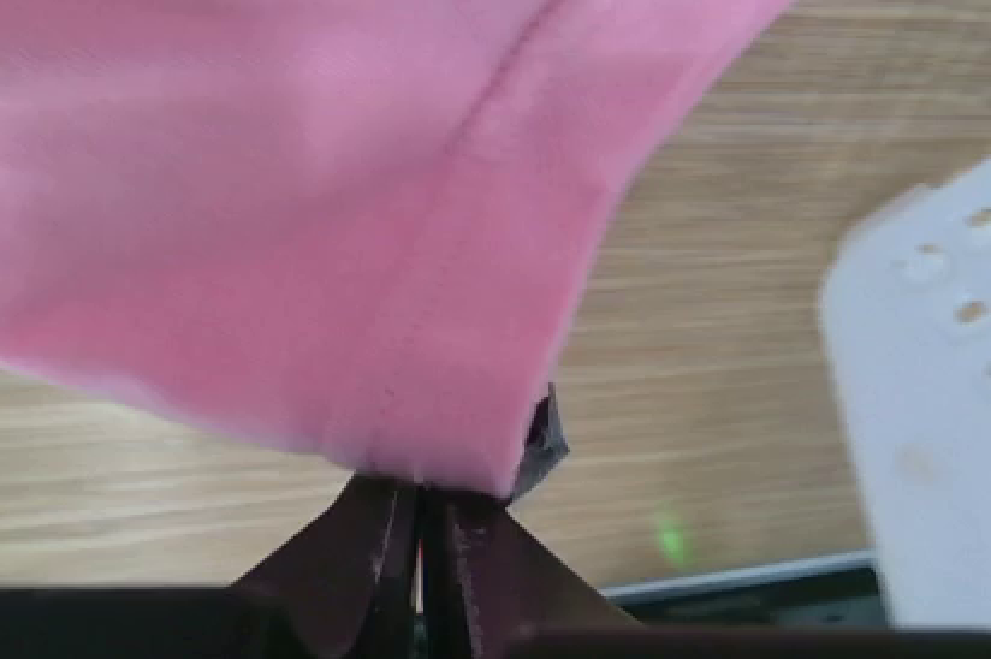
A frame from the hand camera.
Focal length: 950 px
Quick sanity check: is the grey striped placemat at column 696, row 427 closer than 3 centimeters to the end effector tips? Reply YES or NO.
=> grey striped placemat not found
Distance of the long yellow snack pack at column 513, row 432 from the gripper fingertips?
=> not in the image
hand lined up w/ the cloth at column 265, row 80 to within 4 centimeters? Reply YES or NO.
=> NO
